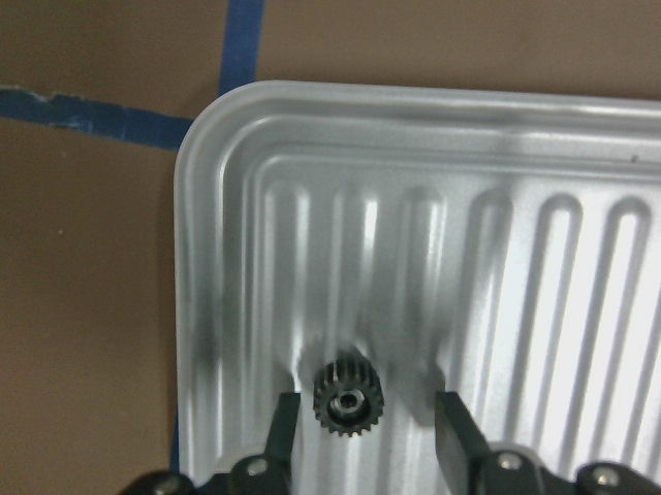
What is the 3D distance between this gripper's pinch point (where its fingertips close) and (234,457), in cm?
4.6

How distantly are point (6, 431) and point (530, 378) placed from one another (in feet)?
0.587

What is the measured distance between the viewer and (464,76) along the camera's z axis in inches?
5.39

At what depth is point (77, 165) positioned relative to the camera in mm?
145

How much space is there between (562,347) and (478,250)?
0.140 ft

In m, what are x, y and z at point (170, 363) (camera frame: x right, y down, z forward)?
(-0.053, 0.038, 0.159)

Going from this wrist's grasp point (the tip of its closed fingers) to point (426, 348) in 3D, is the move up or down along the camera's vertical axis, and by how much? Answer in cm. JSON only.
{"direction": "up", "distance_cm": 2.6}

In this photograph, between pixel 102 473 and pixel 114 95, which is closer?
pixel 114 95

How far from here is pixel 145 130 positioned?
5.60 inches

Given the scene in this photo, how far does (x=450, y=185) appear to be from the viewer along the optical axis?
142mm

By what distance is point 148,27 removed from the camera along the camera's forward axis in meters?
0.136

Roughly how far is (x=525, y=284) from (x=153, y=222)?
4.57 inches

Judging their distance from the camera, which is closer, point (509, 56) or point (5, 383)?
point (509, 56)

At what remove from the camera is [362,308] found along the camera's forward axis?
15.1 centimetres

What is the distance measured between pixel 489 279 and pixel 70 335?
0.136 m

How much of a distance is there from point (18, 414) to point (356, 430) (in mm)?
117

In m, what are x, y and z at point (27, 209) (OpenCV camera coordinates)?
(-0.094, -0.012, 0.148)

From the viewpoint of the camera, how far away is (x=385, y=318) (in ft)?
0.497

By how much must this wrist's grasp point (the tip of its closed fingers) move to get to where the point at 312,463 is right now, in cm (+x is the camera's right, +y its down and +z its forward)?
(-1.9, 1.6, 0.3)

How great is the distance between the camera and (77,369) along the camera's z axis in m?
0.160

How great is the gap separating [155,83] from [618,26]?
13.2cm

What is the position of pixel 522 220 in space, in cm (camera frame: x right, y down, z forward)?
(5.7, -0.8, 14.4)

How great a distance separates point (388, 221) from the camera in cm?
14.4

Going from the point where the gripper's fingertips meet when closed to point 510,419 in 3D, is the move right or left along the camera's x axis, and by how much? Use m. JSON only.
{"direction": "right", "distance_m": 0.047}

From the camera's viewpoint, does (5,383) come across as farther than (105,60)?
Yes
